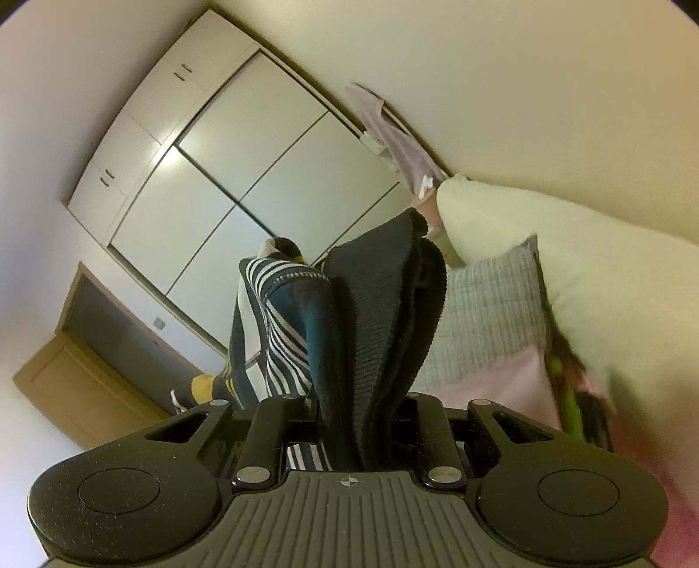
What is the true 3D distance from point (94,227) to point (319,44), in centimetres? 198.8 cm
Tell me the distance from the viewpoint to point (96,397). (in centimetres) 200.6 cm
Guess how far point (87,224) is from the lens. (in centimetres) 177.8 cm
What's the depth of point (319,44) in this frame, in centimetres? 100.9 cm
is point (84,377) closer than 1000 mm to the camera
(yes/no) no
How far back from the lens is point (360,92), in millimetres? 1116 mm
